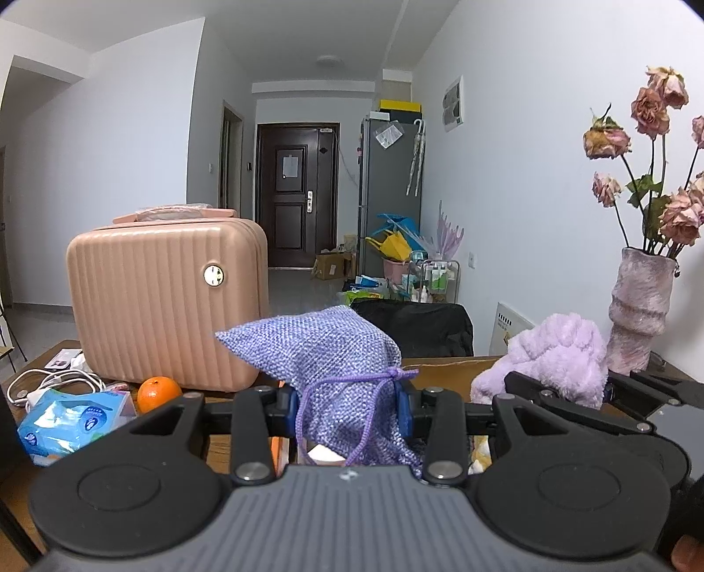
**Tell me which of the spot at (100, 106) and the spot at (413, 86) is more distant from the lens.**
The spot at (413, 86)

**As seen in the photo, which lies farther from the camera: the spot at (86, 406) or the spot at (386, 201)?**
The spot at (386, 201)

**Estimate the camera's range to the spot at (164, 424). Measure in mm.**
78 mm

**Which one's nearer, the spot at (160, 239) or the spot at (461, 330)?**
The spot at (160, 239)

